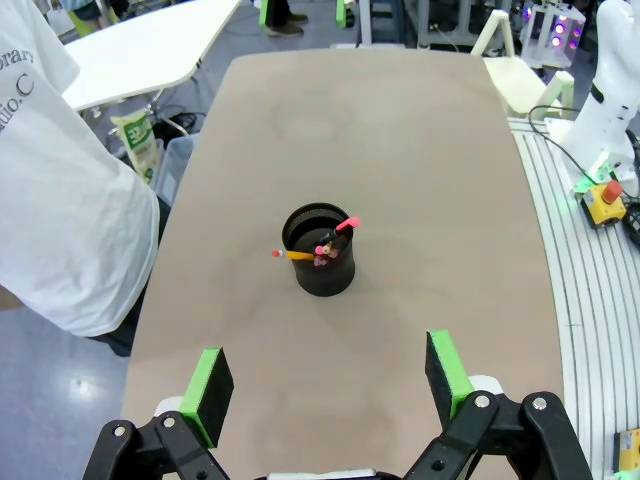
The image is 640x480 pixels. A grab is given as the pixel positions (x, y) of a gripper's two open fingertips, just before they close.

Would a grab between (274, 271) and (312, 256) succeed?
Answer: No

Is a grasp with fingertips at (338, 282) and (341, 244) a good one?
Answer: No

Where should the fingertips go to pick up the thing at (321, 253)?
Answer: [[290, 282], [296, 246]]

